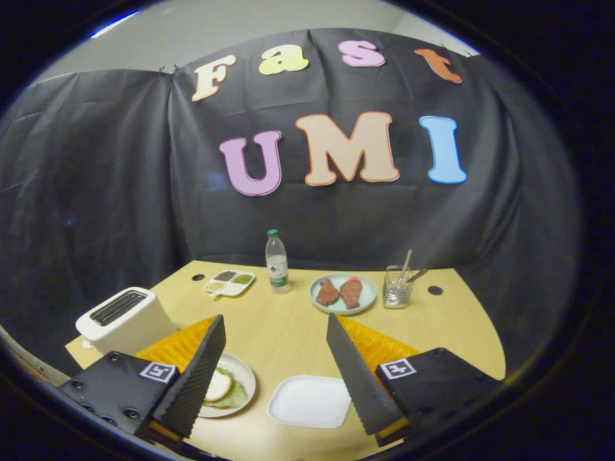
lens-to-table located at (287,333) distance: 0.450m
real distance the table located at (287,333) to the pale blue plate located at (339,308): 0.170m
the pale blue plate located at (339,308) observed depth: 0.542m
